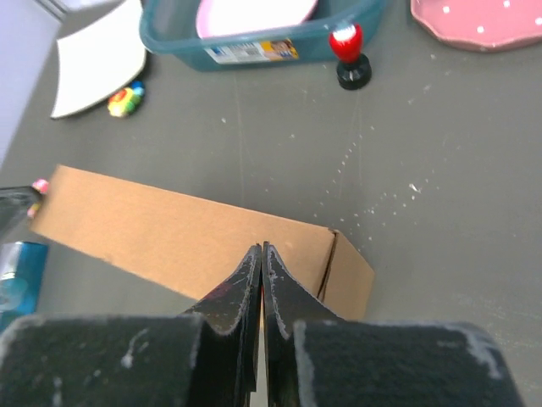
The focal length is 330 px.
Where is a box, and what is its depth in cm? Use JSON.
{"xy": [183, 242], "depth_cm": 20.6}
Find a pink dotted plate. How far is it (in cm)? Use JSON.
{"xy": [488, 25], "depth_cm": 36.0}
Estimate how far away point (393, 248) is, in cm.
33.5
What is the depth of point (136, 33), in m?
0.59
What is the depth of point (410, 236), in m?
0.33
